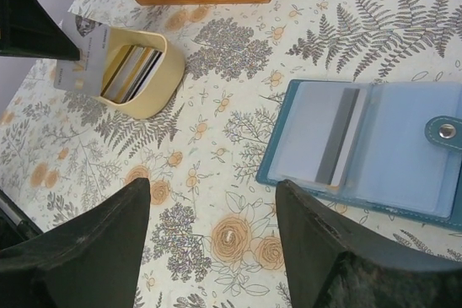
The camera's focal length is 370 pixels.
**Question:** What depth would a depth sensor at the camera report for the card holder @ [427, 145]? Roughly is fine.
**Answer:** 246 millimeters.

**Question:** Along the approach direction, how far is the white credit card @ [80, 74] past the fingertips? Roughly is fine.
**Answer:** 236 millimeters.

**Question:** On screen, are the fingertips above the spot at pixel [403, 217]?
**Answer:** Yes.

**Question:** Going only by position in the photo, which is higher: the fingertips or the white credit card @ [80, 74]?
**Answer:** The white credit card @ [80, 74].

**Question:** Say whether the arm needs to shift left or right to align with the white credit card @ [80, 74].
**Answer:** Left.

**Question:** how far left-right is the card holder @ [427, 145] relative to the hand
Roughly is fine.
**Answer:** 146 millimeters right.

